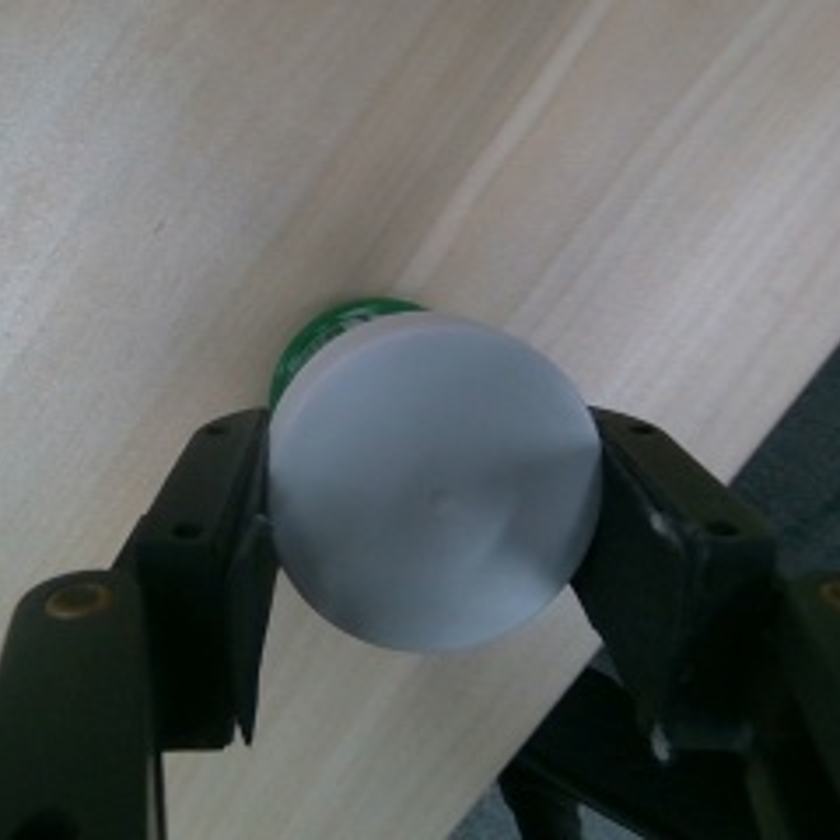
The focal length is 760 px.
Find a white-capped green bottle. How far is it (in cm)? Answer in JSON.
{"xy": [432, 502], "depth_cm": 8.9}
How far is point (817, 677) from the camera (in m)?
0.061
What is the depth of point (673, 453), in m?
0.089
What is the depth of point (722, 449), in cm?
16.2
